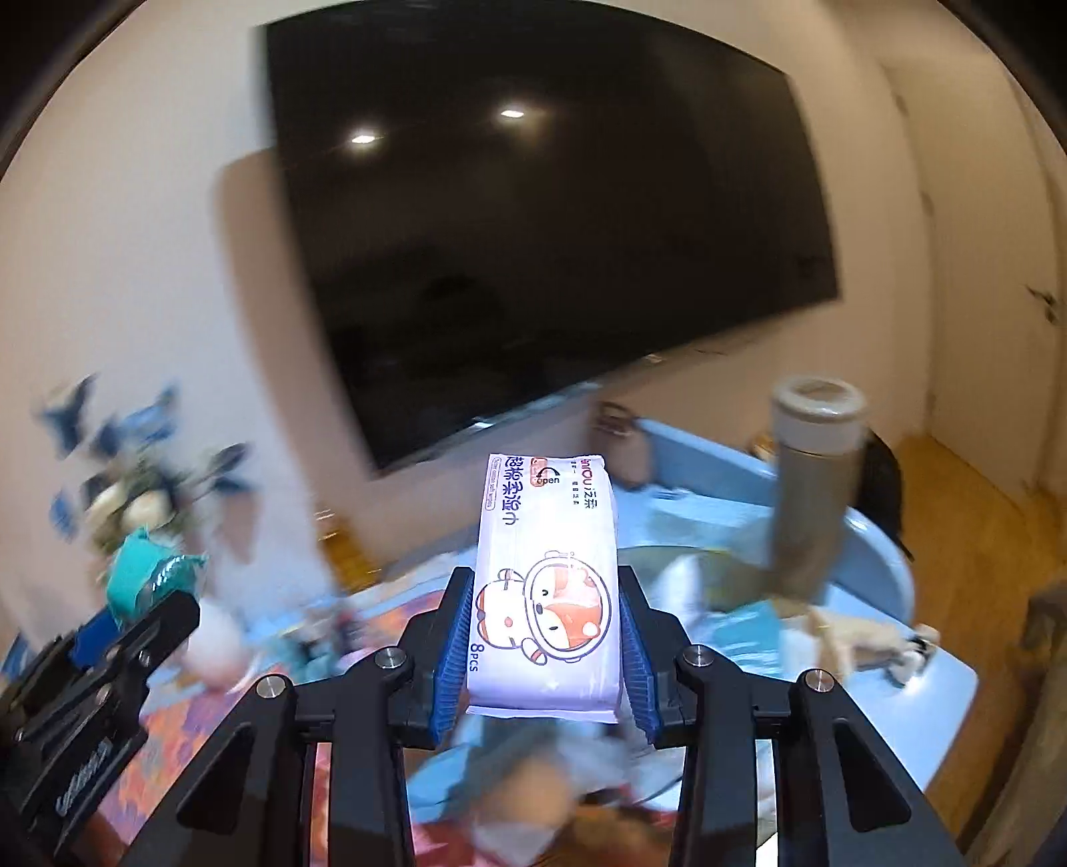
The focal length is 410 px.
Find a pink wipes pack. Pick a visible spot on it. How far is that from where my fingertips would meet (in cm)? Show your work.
Where the fingertips would meet: at (542, 585), depth ≈ 12.9 cm
Pink wipes pack: at (542, 654), depth ≈ 9.4 cm
Ahead = object depth - fingertip depth = 9.4 - 12.9 = -3.5 cm
Right of the fingertips ≈ 0.0 cm
Down from the fingertips ≈ 0.8 cm
Distance = √(ahead² + right² + down²) = √((-3.5)² + 0.0² + 0.8²) = 3.6 cm
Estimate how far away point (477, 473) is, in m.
0.55
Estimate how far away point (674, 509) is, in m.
0.39
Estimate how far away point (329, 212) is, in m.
0.28
